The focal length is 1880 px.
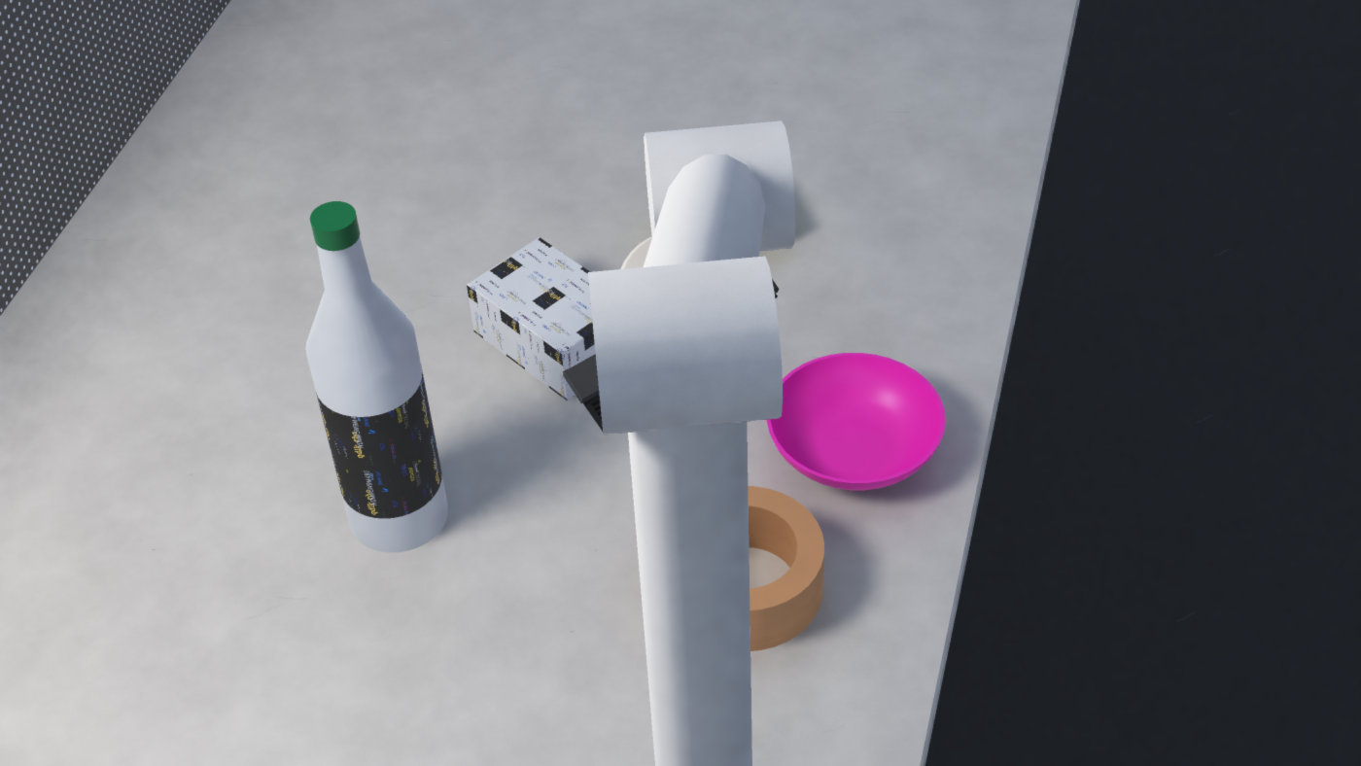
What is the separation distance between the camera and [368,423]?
4.306ft

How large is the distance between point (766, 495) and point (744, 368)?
74.8 cm

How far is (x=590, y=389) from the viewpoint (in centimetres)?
100.0

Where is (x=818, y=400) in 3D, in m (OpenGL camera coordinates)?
(0.109, -0.014, -1.492)

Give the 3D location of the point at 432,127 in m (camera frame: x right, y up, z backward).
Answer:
(-0.234, 0.240, -1.771)

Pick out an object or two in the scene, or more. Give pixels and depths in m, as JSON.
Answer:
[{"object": "box", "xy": [536, 312], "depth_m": 1.511}]

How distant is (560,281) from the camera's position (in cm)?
153.5

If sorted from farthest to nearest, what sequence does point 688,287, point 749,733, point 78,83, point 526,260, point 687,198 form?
point 78,83 → point 526,260 → point 749,733 → point 687,198 → point 688,287

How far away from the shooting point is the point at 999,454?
95.96 inches

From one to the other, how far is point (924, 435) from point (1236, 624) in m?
0.945

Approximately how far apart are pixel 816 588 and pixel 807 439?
0.561ft

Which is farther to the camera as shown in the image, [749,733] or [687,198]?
[749,733]

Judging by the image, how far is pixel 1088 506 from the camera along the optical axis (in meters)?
2.371

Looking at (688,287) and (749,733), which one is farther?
(749,733)

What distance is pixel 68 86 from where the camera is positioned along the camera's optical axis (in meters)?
1.658

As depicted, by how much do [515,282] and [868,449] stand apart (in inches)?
12.56

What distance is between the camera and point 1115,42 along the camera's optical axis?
304.3cm

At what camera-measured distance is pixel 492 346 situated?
1.565 meters
